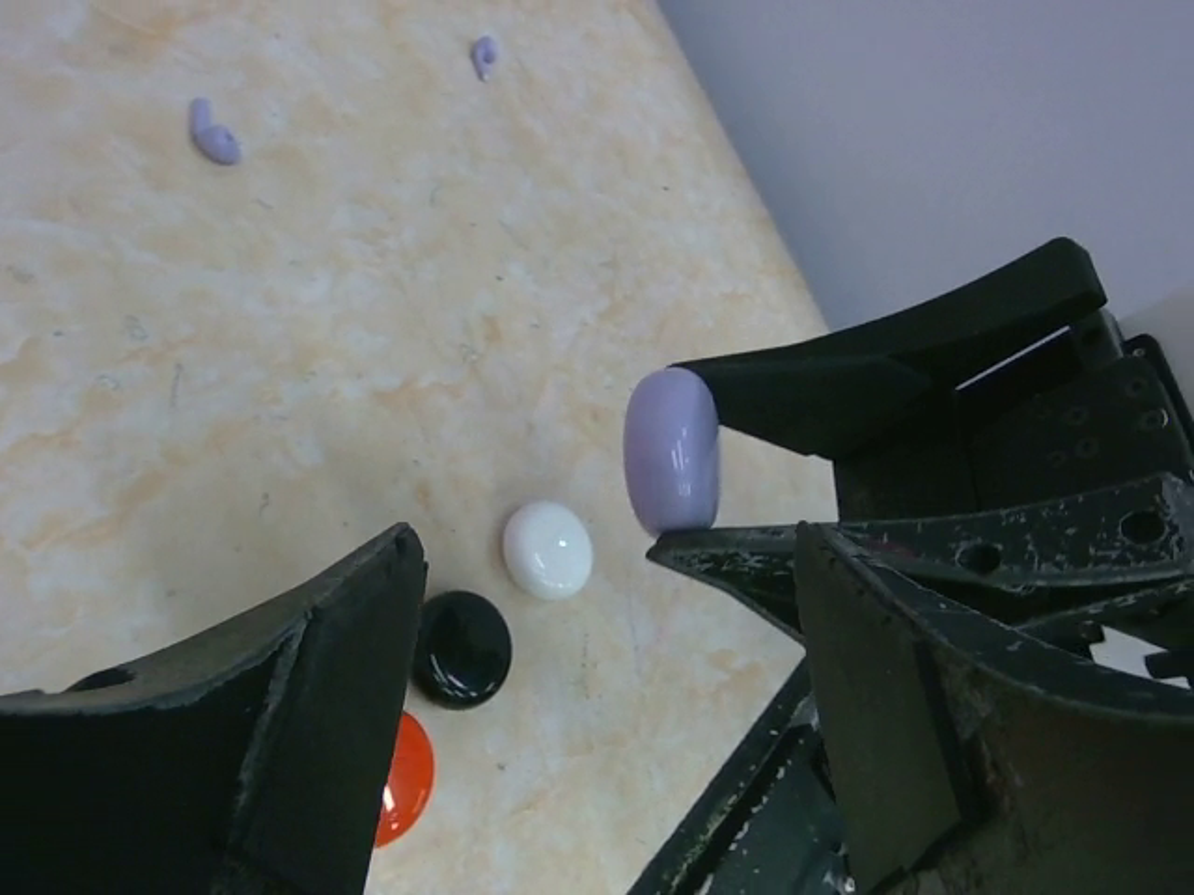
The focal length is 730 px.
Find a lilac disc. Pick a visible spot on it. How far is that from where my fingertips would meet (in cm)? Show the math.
Where the fingertips would meet: pixel (611, 542), depth ≈ 14.9 cm
Lilac disc: pixel (668, 439), depth ≈ 18.5 cm
Ahead = object depth − fingertip depth = 18.5 − 14.9 = 3.6 cm
Right of the fingertips ≈ 1.5 cm
Down from the fingertips ≈ -2.2 cm
Total distance = √(ahead² + right² + down²) = √(3.6² + 1.5² + (-2.2)²) = 4.5 cm
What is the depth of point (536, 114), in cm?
51.0
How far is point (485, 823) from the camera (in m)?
0.301
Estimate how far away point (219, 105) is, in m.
0.336
